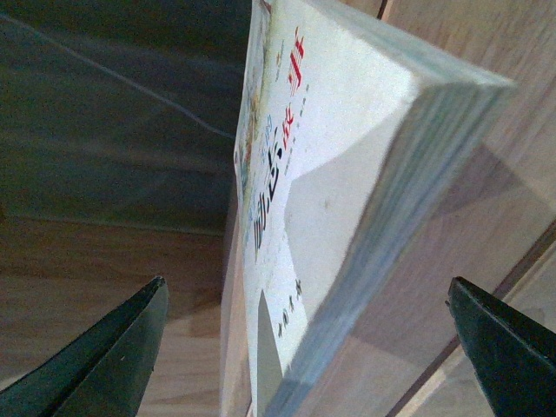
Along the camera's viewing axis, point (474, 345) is 91 mm out.
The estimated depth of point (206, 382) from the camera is 359 mm.
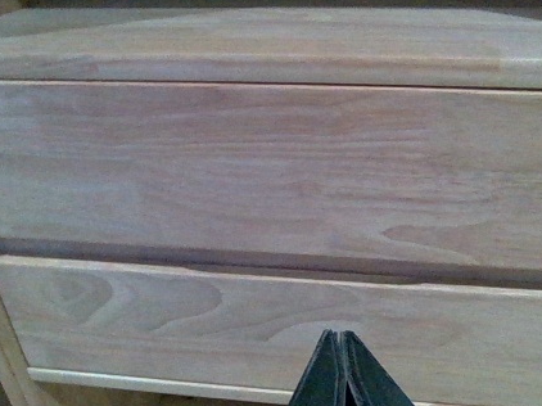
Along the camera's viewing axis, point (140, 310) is 447 mm out.
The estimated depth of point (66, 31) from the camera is 405 mm.
